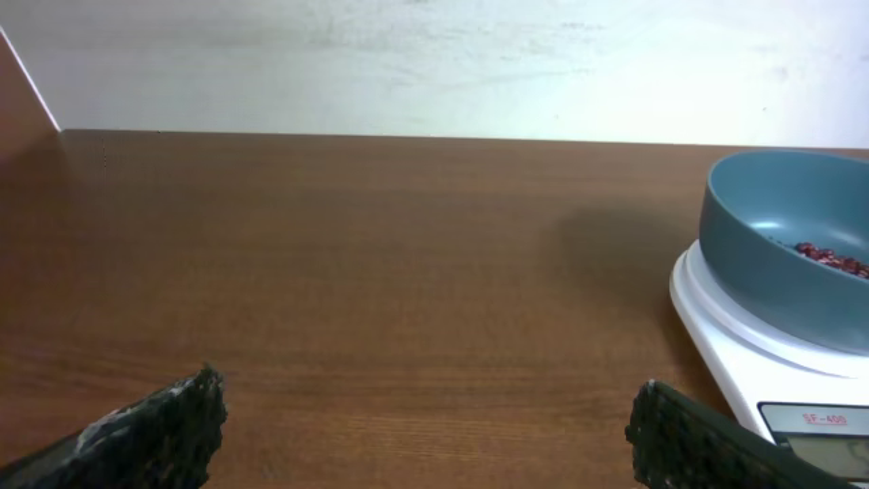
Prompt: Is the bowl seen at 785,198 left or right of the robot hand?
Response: Right

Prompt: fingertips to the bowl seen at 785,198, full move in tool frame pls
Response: Right 0.276 m; down 0.046 m; forward 0.255 m

